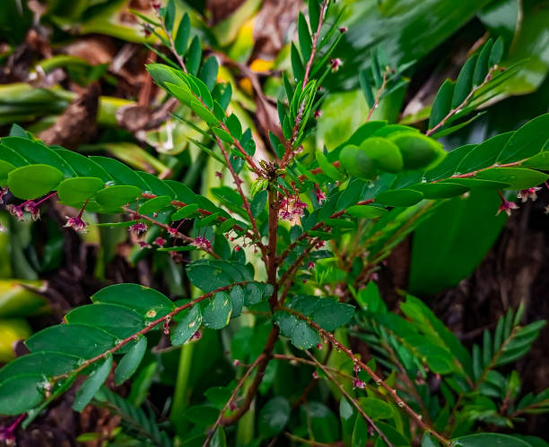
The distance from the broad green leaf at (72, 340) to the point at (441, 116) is 6.3 inches.
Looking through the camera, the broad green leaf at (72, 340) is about 6.3 inches away.
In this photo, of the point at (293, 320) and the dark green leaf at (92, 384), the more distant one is the point at (293, 320).
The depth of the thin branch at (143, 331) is 6.6 inches.
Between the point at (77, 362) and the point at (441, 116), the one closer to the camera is the point at (77, 362).
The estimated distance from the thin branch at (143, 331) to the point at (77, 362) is 0.8 inches.
